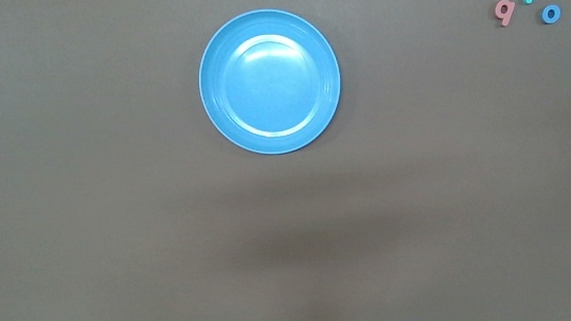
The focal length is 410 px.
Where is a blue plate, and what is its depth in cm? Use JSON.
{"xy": [268, 69], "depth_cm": 58.6}
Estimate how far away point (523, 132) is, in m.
0.622
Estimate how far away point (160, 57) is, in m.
0.584
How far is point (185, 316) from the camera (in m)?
0.690
